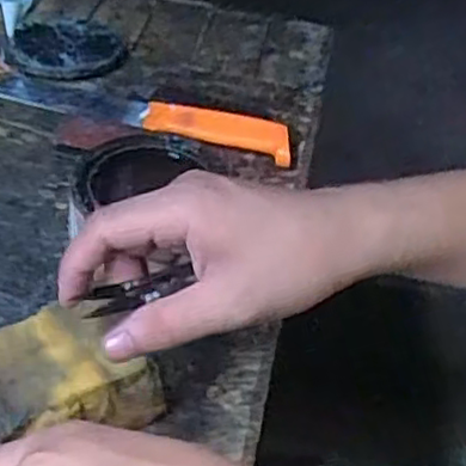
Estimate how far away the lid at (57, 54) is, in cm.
65.4
